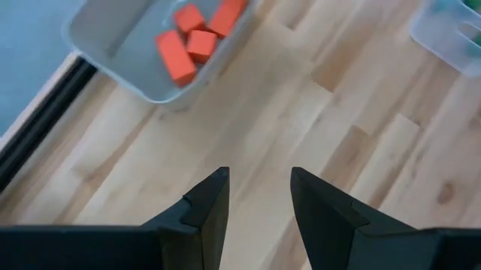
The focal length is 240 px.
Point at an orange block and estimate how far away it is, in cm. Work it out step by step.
Pixel: (177, 61)
Opposite edges: (164, 64), (187, 52)
Size in the image = √((187 - 164)² + (64 - 52)²) = 26 px
Real size ≈ 3.0 cm
Depth = focal length × real size / size in the image = 240 × 3.0 / 26 = 27.7 cm
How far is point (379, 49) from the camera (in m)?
0.331
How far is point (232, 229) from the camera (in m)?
0.299
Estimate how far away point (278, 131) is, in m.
0.314
